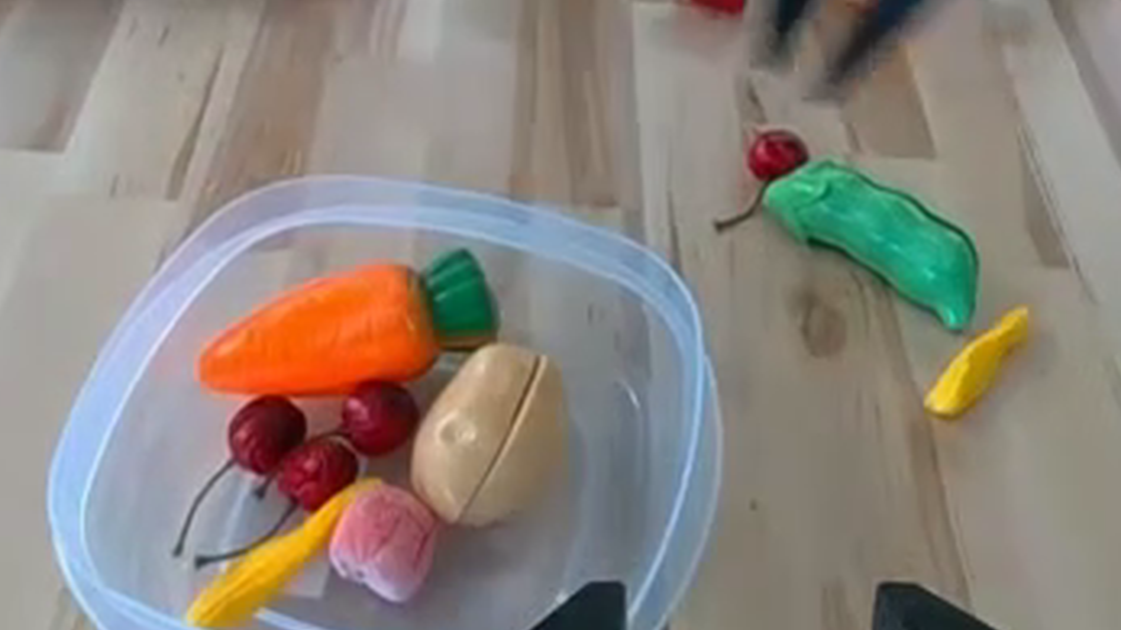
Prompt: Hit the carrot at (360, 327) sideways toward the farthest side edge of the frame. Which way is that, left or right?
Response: right

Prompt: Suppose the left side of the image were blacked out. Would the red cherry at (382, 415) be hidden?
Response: yes

